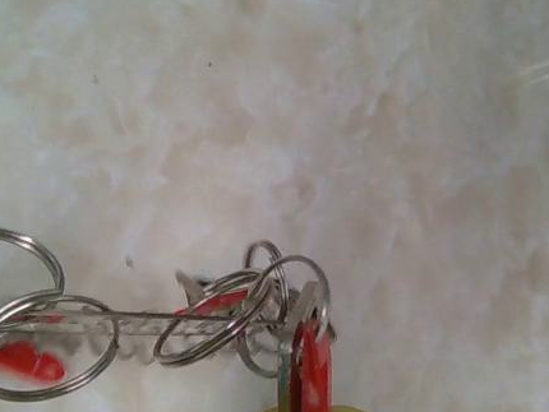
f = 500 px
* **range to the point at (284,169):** 0.300 m
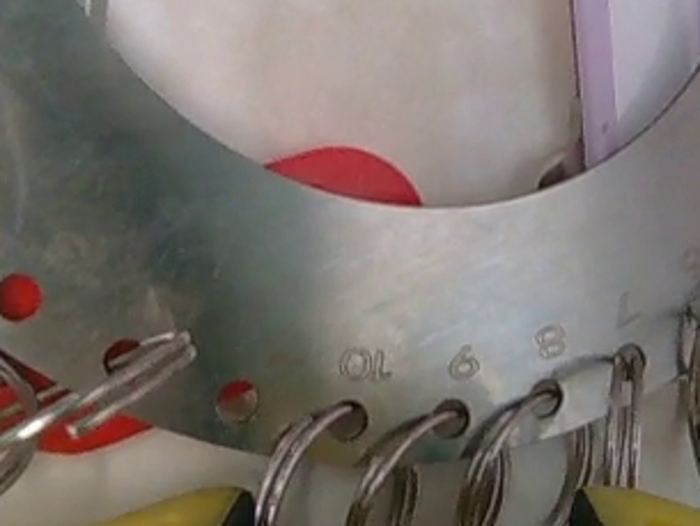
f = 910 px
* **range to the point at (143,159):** 0.088 m
